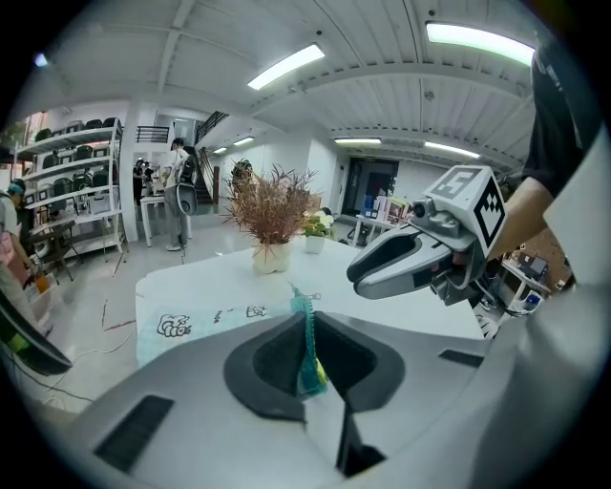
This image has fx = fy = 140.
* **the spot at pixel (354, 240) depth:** 7.1 feet
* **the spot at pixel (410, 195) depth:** 13.4 feet
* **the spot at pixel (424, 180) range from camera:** 12.3 feet
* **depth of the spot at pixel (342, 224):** 16.3 feet
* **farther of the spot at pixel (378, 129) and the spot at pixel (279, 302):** The spot at pixel (378, 129)
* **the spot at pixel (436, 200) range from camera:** 0.4 feet
